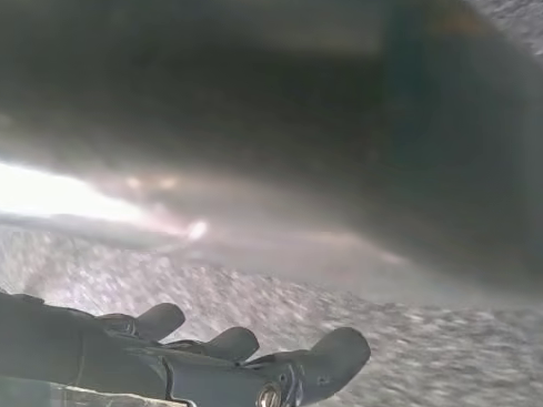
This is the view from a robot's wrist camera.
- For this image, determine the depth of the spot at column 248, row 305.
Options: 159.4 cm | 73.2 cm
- 73.2 cm
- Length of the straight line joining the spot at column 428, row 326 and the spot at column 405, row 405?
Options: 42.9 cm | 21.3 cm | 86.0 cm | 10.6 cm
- 10.6 cm
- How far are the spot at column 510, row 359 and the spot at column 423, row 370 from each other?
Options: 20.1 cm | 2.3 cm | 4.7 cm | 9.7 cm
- 9.7 cm
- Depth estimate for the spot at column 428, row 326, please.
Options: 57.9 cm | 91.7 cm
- 57.9 cm
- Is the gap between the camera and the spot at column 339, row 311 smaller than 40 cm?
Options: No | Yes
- No
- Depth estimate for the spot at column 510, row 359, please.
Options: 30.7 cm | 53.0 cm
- 53.0 cm
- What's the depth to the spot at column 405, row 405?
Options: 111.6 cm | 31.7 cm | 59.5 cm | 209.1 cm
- 59.5 cm
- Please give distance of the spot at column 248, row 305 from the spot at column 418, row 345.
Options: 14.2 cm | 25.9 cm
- 25.9 cm
